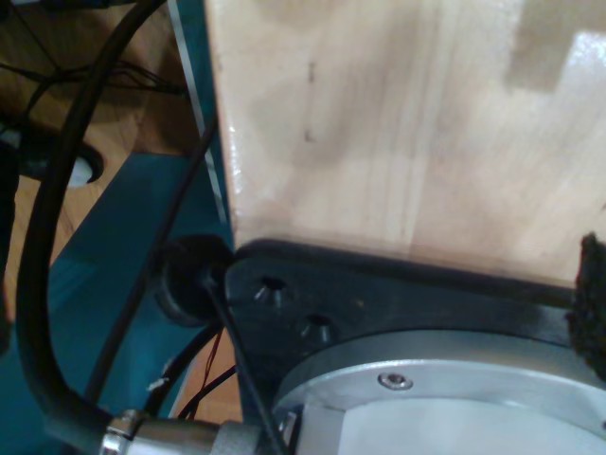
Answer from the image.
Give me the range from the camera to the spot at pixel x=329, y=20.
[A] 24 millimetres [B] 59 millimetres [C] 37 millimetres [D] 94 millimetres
[D] 94 millimetres
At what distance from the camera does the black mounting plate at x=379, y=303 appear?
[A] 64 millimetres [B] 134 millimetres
[B] 134 millimetres
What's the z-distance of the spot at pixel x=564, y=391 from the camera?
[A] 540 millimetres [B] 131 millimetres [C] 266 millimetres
[B] 131 millimetres
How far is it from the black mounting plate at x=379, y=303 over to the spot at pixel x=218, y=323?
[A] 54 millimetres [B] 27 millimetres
[A] 54 millimetres
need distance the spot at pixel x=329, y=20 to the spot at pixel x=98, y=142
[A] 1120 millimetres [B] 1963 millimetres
[A] 1120 millimetres
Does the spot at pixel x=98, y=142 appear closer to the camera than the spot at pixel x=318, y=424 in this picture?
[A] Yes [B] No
[B] No
